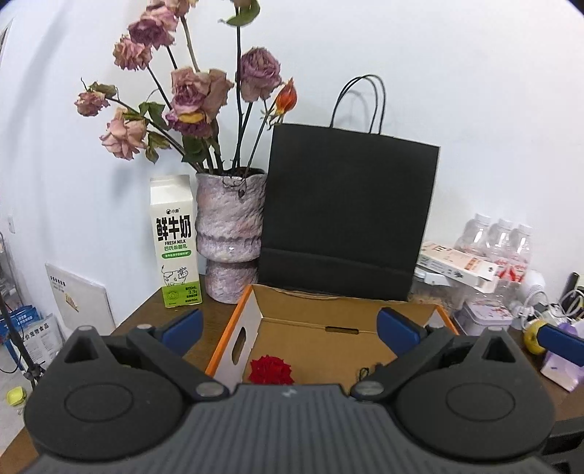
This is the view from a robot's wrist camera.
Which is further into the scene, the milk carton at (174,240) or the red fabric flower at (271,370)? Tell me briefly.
Probably the milk carton.
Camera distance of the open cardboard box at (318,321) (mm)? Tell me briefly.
Its depth is about 451 mm.
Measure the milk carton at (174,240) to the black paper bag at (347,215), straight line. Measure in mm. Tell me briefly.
It's about 281 mm.
